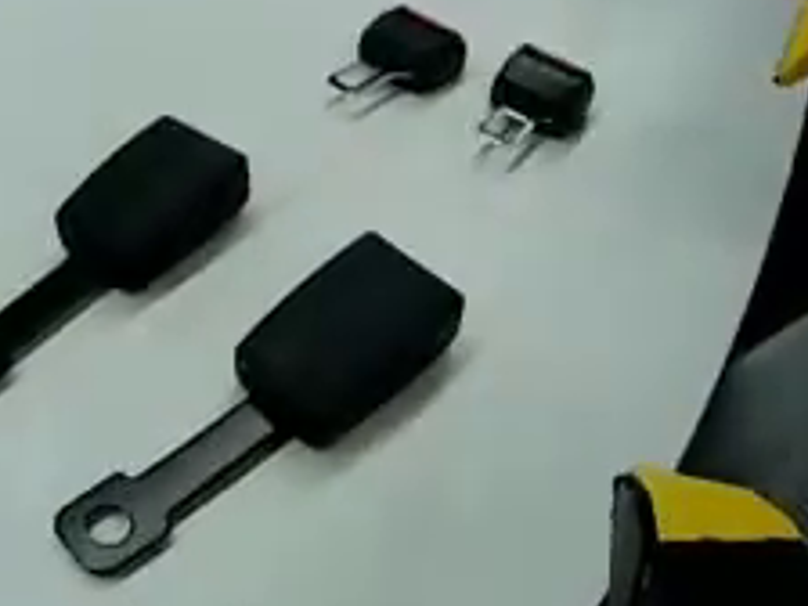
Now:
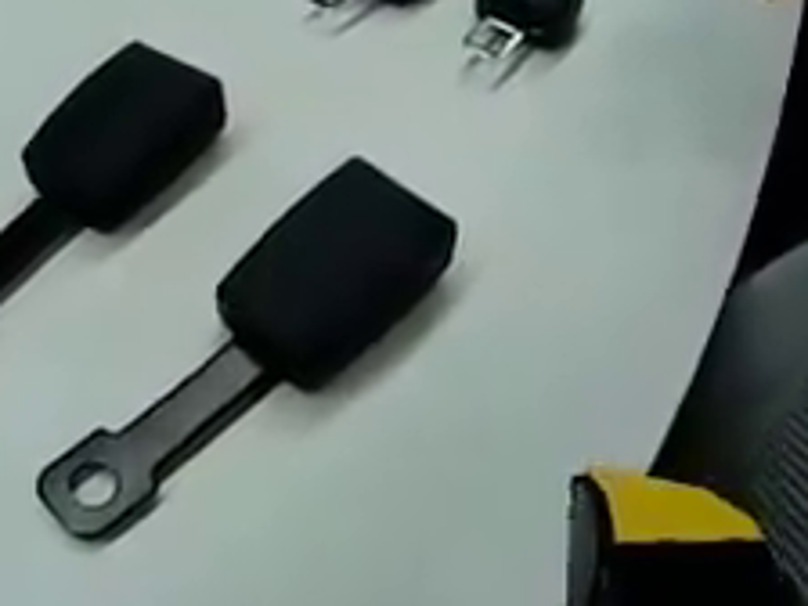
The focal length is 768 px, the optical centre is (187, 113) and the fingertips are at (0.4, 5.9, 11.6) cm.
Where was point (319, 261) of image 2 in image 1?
[332, 327]
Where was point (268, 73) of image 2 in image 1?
[291, 152]
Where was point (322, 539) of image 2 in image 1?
[327, 586]
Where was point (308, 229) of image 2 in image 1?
[323, 296]
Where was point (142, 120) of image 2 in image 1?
[170, 190]
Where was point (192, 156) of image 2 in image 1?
[217, 226]
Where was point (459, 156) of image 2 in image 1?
[470, 236]
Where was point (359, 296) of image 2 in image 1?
[369, 361]
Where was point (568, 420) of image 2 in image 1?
[566, 484]
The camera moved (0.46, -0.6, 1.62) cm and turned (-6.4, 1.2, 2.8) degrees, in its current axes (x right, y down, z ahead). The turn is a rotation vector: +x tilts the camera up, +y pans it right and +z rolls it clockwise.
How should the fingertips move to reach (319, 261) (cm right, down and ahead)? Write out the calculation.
Match in image 1: (332, 327)
Lens distortion: too large to triangulate
Depth: about 24.2 cm
Right of the camera: about 4.3 cm
Down from the camera: about 4.8 cm
From the fingertips = (right, down, depth) - fingertips = (4.3, 4.8, 24.2) - (0.4, 5.9, 11.6) = (3.9, -1.1, 12.6) cm
If I closed now, would that point be between the fingertips? no
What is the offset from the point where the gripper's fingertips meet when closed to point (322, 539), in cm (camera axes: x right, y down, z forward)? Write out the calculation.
Match in image 1: (327, 586)
Lens distortion: too large to triangulate
Depth: about 19.3 cm
Right of the camera: about 3.9 cm
Down from the camera: about 12.2 cm
From the fingertips = (right, down, depth) - fingertips = (3.9, 12.2, 19.3) - (0.4, 5.9, 11.6) = (3.5, 6.3, 7.7) cm
If I closed now, would that point be between the fingertips? no
